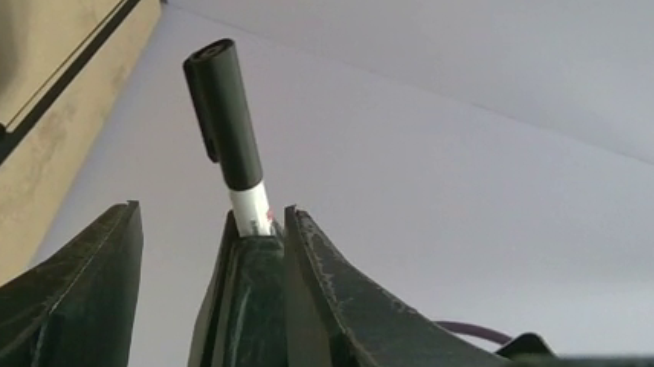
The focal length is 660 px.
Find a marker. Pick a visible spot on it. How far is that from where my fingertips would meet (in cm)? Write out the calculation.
Where the fingertips would meet: at (208, 221), depth ≈ 14.8 cm
Marker: at (213, 75), depth ≈ 16.1 cm
Forward = object depth - fingertip depth = 16.1 - 14.8 = 1.3 cm
Right of the fingertips ≈ 0.0 cm
Down from the fingertips ≈ -3.3 cm
Total distance = sqrt(forward^2 + right^2 + down^2) = sqrt(1.3^2 + 0.0^2 + (-3.3)^2) = 3.5 cm
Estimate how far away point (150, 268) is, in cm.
90.2
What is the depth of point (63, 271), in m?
0.102
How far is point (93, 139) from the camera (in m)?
0.958
